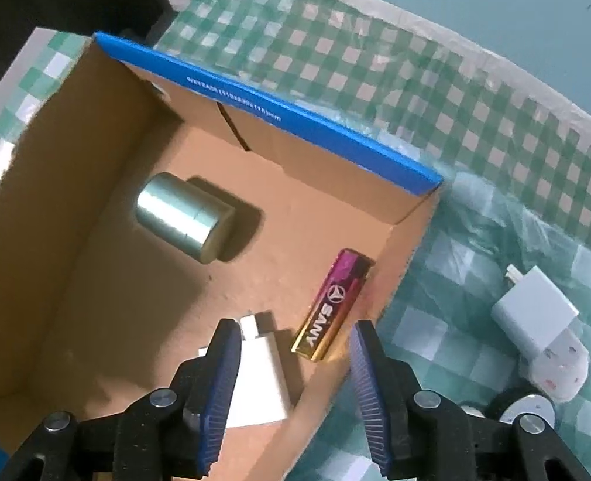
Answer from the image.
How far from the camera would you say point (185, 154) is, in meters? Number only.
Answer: 0.278
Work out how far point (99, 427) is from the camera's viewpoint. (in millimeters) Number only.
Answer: 68
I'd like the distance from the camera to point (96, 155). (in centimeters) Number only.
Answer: 24.2
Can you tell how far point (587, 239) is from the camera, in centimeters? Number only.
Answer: 55.4
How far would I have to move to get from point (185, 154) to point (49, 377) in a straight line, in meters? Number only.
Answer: 0.242
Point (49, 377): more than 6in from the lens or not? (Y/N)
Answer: Y
